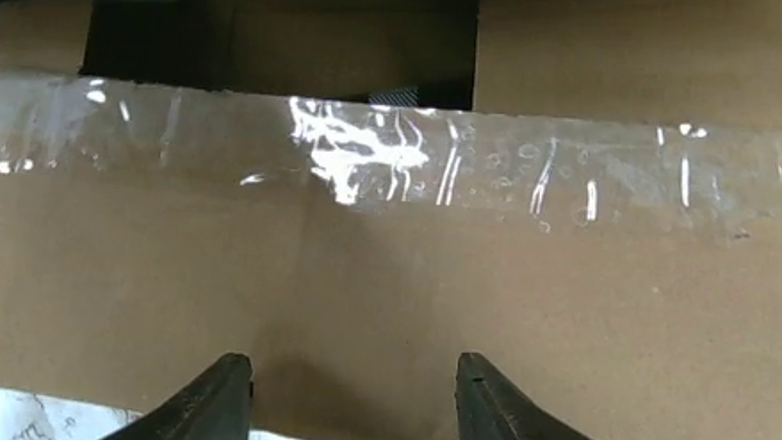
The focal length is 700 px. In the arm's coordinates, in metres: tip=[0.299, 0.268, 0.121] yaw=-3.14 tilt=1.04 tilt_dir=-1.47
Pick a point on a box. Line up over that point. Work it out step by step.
Box: pixel (32, 228)
Spot straight below the gripper: (357, 369)
Offset right in the picture ≈ -0.080 m
Offset up in the picture ≈ 0.034 m
Picture right, in the arm's axes = (cos(yaw), sin(yaw)) = (cos(-3.14), sin(-3.14)) = (-1.000, -0.002)
Picture up, in the arm's axes = (-sin(yaw), cos(yaw)) = (0.002, -1.000)
Move = offset right × picture right + offset up × picture up = -0.080 × (-1.000, -0.002) + 0.034 × (0.002, -1.000) = (0.080, -0.034) m
New position = tip + move = (0.299, 0.268) + (0.080, -0.034) = (0.379, 0.234) m
Distance to move = √(0.080² + (-0.034)²) = 0.087 m
Lined up to begin with (within 0.02 m)? 0.087 ≥ 0.02, so no
